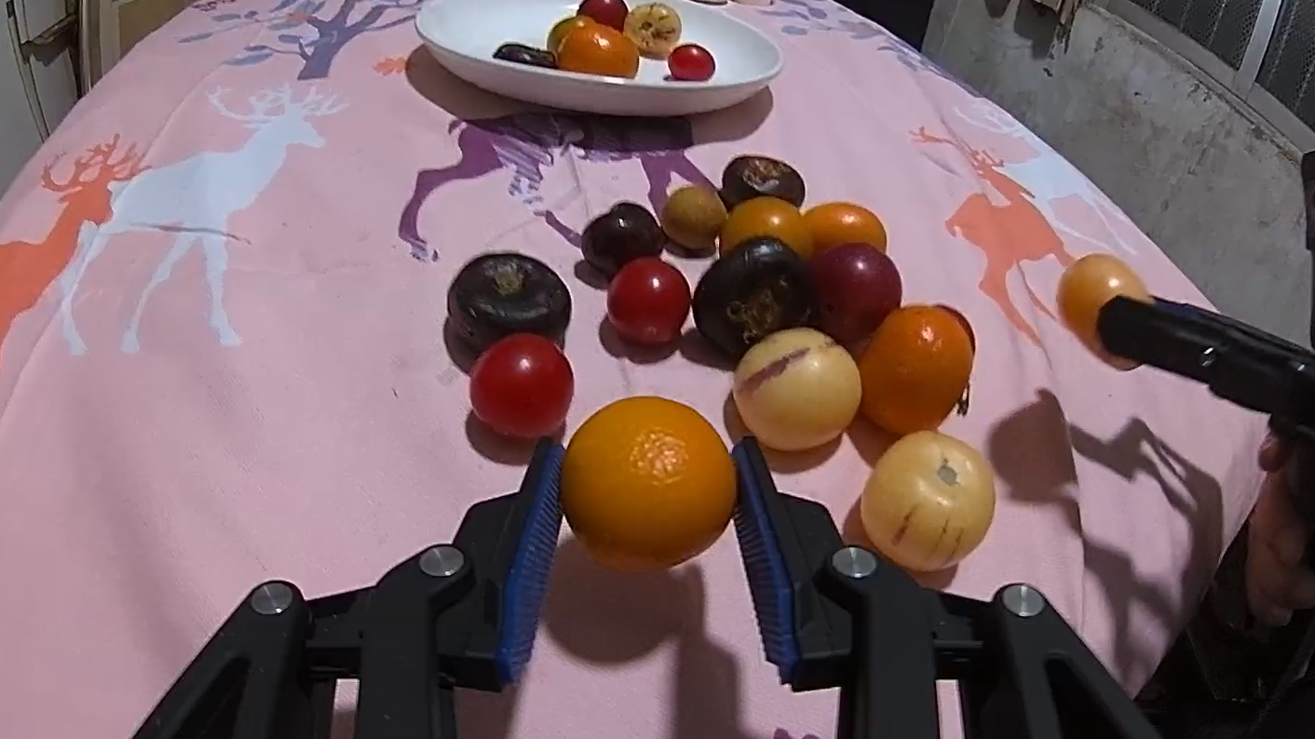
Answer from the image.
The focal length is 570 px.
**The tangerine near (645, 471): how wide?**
about 0.034 m

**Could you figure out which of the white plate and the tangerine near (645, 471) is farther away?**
the white plate

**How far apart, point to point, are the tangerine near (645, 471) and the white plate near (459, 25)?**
about 0.380 m

